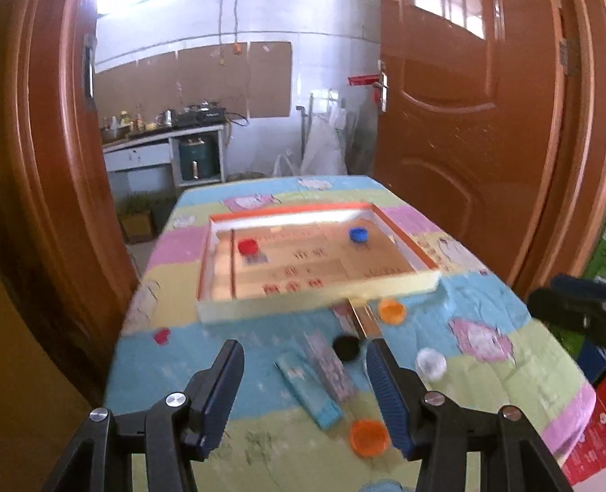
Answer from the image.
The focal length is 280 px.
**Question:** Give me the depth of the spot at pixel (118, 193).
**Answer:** Its depth is about 165.1 cm.

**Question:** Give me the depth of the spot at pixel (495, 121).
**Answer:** Its depth is about 54.1 cm.

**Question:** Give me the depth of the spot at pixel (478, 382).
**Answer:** Its depth is about 20.9 cm.

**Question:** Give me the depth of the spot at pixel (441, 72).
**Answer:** Its depth is about 67.9 cm.

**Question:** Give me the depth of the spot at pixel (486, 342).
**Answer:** Its depth is about 25.4 cm.

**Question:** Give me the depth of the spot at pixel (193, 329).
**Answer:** Its depth is about 27.4 cm.

